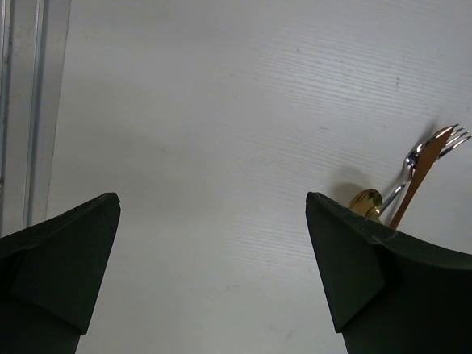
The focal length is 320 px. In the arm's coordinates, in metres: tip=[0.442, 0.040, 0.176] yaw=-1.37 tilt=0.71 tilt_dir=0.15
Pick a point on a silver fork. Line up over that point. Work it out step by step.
Silver fork: pixel (457, 138)
Where the gripper would land: (209, 152)
Offset right in the image ~ 0.247 m
Offset up in the image ~ 0.012 m
Image right, in the arm's axes = (cos(yaw), sin(yaw)) = (cos(-1.37), sin(-1.37)) = (0.199, -0.980)
Image up, in the arm's axes = (-sin(yaw), cos(yaw)) = (0.980, 0.199)
Move = offset right * image right + offset up * image up = 0.247 * (0.199, -0.980) + 0.012 * (0.980, 0.199) = (0.061, -0.240) m
Target = tip + move = (0.442, 0.040) + (0.061, -0.240) = (0.503, -0.200) m
Distance to move = sqrt(0.061**2 + (-0.240)**2) = 0.248 m
Lined up already (within 0.02 m)? 0.248 >= 0.02, so no
